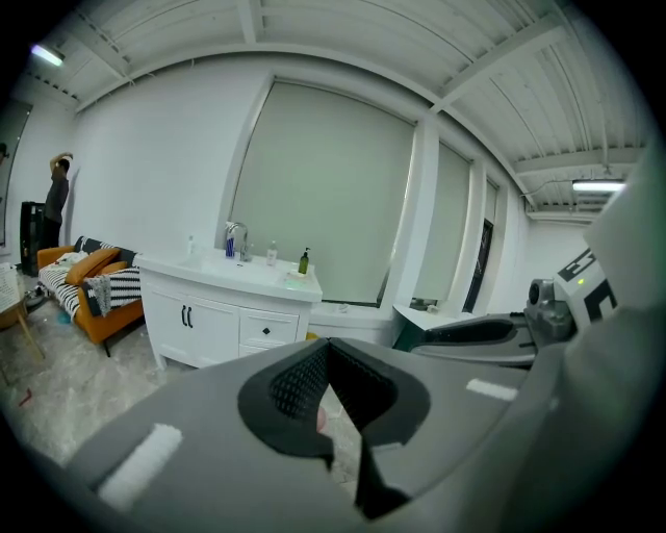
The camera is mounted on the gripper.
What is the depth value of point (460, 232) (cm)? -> 164.4 centimetres
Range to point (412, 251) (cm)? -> 134.4 centimetres
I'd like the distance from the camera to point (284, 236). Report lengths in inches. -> 50.3 inches
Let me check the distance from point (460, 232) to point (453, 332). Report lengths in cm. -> 222.3 centimetres
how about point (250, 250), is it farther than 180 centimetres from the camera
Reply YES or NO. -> NO
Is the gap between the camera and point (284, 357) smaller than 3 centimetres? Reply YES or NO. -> NO
